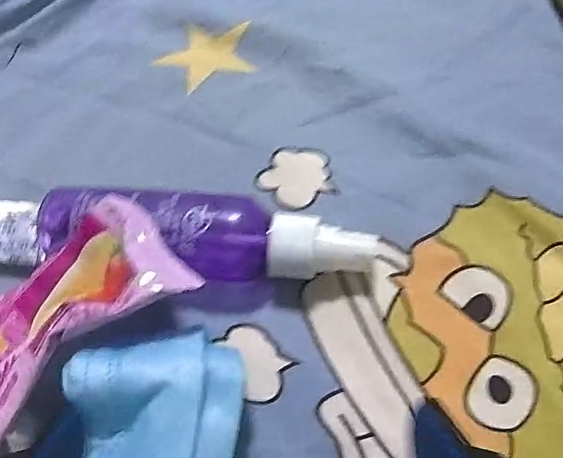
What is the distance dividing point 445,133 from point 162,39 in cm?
15.5

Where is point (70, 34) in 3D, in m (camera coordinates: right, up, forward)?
(-0.125, 0.122, 0.251)

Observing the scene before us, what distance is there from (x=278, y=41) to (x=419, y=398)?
0.178m

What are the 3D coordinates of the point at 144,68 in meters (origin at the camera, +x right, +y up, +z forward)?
(-0.070, 0.086, 0.231)

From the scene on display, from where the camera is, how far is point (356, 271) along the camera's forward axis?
172mm

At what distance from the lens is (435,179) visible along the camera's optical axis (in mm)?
188

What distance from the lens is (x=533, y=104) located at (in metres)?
0.201

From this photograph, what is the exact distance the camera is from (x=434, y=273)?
171 mm

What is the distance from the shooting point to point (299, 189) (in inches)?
7.51

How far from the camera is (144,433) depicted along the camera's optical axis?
0.402 ft

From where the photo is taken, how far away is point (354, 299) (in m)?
0.168

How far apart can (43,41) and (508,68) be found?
26.6 cm

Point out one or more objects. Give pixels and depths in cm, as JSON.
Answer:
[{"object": "purple spray bottle", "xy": [177, 233], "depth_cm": 15.6}, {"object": "silver packet", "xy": [0, 237], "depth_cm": 18.5}, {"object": "blue face mask", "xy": [162, 436], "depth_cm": 12.1}, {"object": "pink wrapper", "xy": [40, 336], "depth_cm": 13.0}, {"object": "blue cartoon-print cloth", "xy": [408, 74], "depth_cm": 21.3}]

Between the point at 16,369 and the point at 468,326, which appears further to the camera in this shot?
the point at 468,326

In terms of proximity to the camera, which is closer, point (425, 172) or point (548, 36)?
point (425, 172)

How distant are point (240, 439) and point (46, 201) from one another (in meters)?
0.115

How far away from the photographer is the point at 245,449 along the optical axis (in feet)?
0.478

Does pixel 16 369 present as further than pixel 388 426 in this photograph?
No
